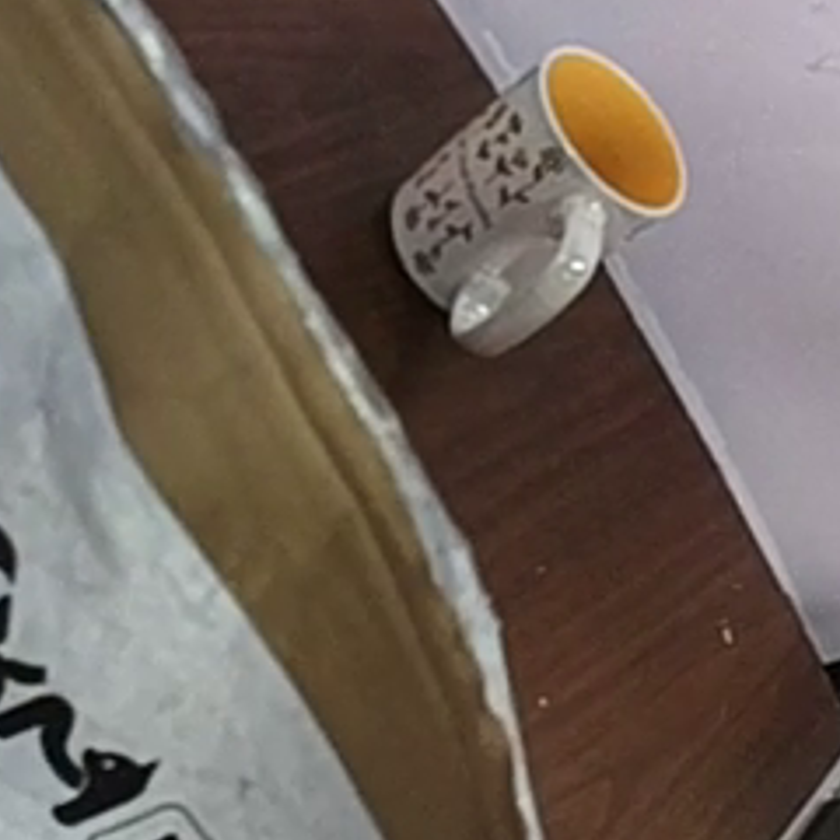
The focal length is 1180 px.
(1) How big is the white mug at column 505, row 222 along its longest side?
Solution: 139 mm
